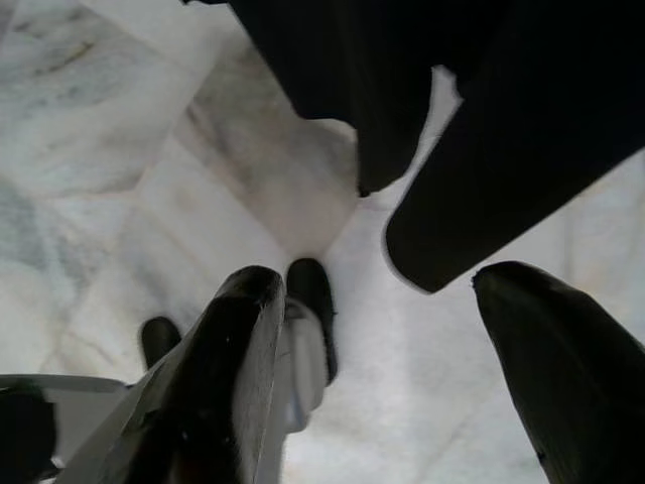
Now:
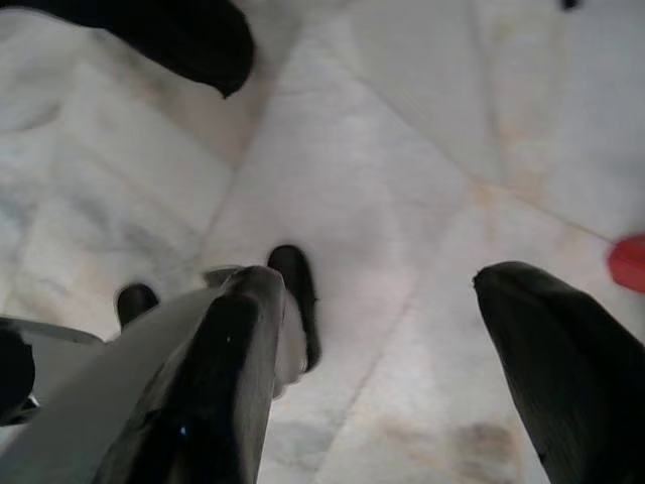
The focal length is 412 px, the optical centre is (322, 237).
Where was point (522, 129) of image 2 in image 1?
[595, 284]
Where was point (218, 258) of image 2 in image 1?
hidden
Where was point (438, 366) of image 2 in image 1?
out of view
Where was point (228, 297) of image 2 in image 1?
on the gripper
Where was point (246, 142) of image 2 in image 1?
[321, 248]
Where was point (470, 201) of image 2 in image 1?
hidden
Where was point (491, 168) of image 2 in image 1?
hidden
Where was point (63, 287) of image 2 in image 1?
[109, 354]
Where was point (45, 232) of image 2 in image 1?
[101, 296]
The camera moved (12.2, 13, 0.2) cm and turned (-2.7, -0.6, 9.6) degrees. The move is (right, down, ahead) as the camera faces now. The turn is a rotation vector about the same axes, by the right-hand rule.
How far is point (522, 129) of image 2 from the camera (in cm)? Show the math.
Same point in image 1: (595, 284)
Lens distortion: small
Without the rotation = (595, 284) rotated by (2.7, 0.6, -9.6) degrees = (603, 218)
Parallax in y = 218 - 129 = 89 px
Pixels from centre = 218 - 237 = -19 px
Depth = (focal length × move down - pixels from centre × move ahead) / parallax = (412 × 13 - (-19) × 0.2) / 89 = (5356 - (-3.8)) / 89 = 5359.8 / 89 = 60.2 cm
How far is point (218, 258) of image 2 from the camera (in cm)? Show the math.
Same point in image 1: hidden, so can't triangulate
Estimated depth ≈ 64.4 cm
